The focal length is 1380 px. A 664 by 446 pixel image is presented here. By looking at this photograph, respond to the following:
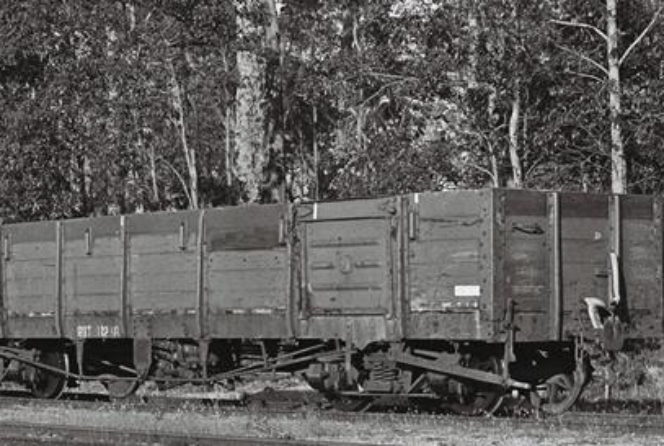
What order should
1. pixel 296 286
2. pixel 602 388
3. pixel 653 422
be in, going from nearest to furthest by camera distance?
pixel 653 422, pixel 296 286, pixel 602 388

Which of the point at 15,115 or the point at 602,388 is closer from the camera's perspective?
the point at 602,388

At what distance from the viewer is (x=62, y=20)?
36.9m

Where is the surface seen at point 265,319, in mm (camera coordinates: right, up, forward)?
(-877, -1264, 18106)

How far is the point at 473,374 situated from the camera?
16.4 m

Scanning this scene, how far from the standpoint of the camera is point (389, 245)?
16848mm

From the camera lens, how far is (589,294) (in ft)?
54.6

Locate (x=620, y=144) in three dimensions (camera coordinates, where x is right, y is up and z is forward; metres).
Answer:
(5.39, 1.46, 25.72)

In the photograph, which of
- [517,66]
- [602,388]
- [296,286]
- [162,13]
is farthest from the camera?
[162,13]

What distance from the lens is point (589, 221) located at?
16780 millimetres

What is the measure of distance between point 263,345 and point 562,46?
10.9 meters

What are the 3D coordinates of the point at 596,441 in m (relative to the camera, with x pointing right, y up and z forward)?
(2.62, -2.17, 13.62)

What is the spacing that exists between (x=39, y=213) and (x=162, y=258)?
14623mm

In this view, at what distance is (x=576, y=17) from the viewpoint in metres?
28.4

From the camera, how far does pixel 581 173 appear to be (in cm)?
2924

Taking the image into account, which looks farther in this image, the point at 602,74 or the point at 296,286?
the point at 602,74

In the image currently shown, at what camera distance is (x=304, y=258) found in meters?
17.6

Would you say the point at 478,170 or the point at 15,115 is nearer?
the point at 478,170

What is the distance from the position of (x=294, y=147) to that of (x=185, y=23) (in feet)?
31.4

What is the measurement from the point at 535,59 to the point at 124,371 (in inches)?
422

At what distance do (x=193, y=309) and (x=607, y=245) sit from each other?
5.80 meters

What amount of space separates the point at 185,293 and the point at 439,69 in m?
10.4

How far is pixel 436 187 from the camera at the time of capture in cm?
2828
